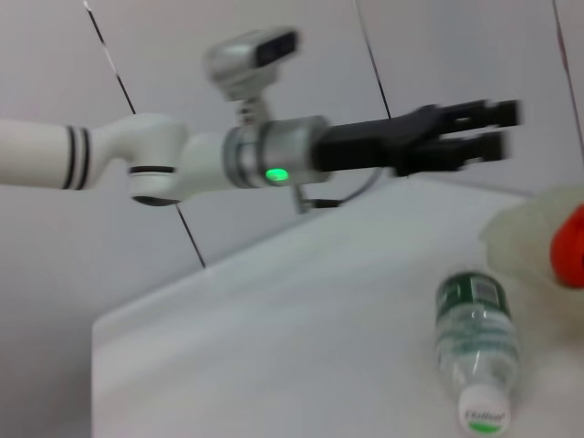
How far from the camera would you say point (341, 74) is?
3.061ft

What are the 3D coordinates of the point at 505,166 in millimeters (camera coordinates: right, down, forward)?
(281, -73, 757)

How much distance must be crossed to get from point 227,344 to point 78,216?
1.191 feet

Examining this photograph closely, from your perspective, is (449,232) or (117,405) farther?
(449,232)

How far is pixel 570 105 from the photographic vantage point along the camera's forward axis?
0.612 metres

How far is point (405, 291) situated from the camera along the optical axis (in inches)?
23.75

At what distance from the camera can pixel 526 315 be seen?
48.9 centimetres

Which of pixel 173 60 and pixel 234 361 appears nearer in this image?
pixel 234 361

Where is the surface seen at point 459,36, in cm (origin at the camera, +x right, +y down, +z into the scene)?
(21.1, -24.0, 72.8)

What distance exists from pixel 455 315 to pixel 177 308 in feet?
1.524

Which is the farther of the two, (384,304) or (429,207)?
(429,207)

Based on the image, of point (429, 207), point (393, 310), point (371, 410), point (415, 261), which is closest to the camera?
point (371, 410)

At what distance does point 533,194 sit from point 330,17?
430 millimetres

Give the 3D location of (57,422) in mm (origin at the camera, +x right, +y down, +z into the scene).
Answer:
(-387, 327, 900)

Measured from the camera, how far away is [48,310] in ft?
2.816

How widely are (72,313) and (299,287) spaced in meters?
0.396

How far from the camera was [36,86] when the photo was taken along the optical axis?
79.0cm

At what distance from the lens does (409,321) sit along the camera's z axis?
0.543m

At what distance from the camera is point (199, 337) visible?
0.674 metres

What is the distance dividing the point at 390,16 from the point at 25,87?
0.542m

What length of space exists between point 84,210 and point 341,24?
507mm

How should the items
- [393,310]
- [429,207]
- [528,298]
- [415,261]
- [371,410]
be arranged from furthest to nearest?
[429,207], [415,261], [393,310], [528,298], [371,410]

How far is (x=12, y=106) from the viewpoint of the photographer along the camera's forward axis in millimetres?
785
